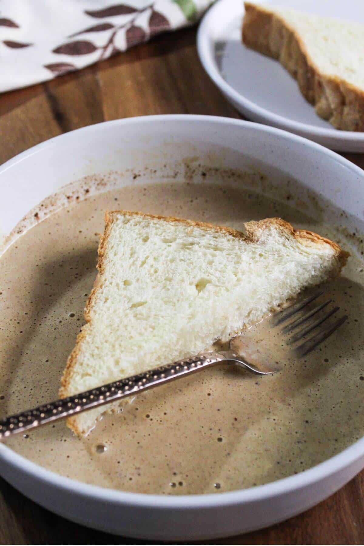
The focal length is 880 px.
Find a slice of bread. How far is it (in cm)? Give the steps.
Pixel: (184, 291)
Opposite edges: (68, 359), (310, 232)
Span in the image = sqrt((310 - 68)^2 + (359 - 232)^2) = 273 px
Real span ≈ 11.0 cm
Depth = focal length * real span / span in the image = 880 * 11.0 / 273 = 35.5 cm
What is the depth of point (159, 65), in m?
0.507
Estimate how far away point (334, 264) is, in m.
0.366
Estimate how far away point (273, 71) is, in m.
0.496
